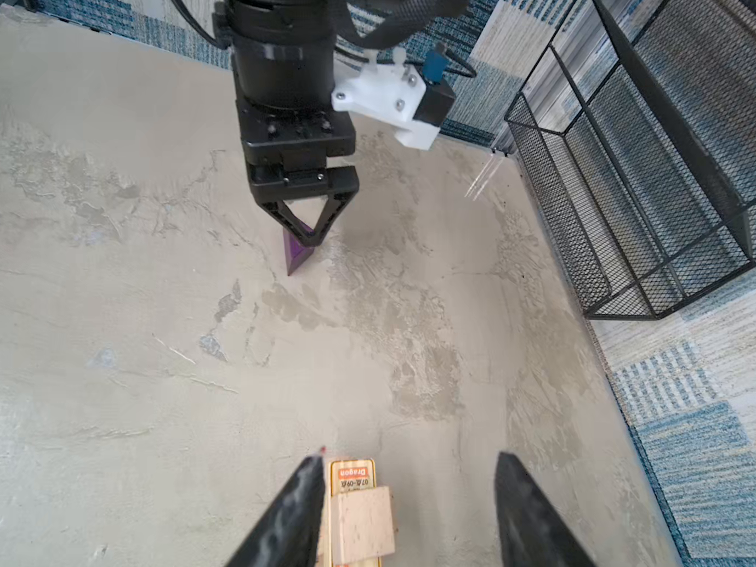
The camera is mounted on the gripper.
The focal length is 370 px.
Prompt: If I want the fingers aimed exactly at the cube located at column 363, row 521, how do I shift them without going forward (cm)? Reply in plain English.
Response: Move the gripper 2.4 centimeters to the left and 11.9 centimeters down.

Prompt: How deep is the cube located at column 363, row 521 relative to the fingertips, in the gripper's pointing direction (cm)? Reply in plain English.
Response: That'd be 6.2 centimeters.

